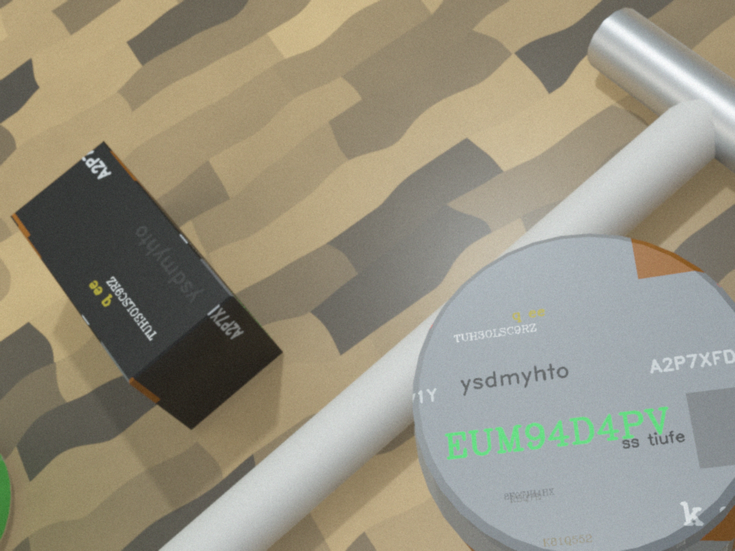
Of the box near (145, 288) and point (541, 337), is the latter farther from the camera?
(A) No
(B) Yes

(A) No

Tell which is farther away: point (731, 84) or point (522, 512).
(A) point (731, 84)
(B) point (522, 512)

(A) point (731, 84)

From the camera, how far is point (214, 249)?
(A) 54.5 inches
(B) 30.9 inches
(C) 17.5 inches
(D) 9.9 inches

(C) 17.5 inches

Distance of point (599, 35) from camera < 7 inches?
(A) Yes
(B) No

(B) No

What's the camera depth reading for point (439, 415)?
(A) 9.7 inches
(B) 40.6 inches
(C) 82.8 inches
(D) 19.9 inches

(A) 9.7 inches

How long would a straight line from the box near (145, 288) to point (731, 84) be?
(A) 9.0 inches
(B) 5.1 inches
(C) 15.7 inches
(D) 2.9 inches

(A) 9.0 inches

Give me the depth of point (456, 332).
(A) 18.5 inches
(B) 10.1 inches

(B) 10.1 inches

